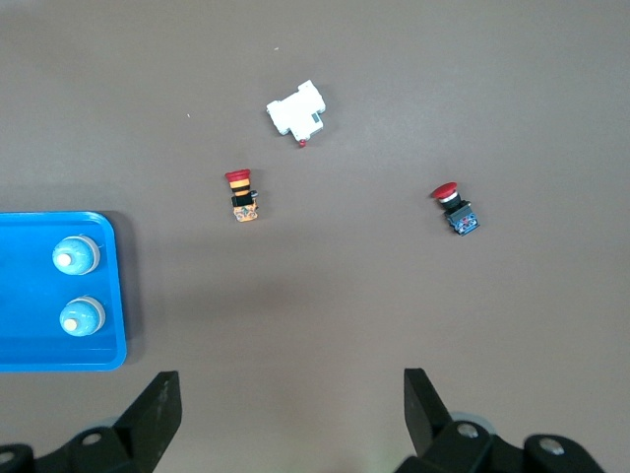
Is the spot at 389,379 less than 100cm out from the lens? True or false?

True

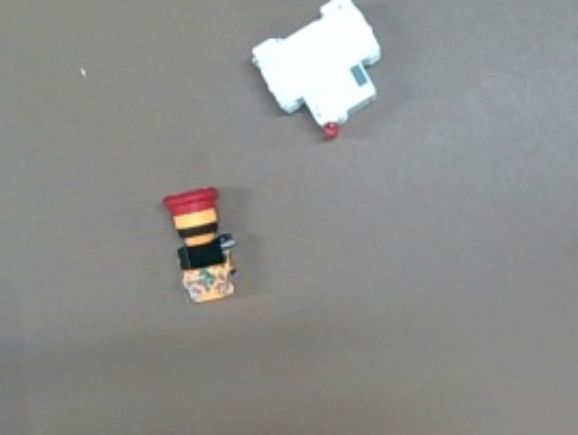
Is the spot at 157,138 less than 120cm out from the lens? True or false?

True

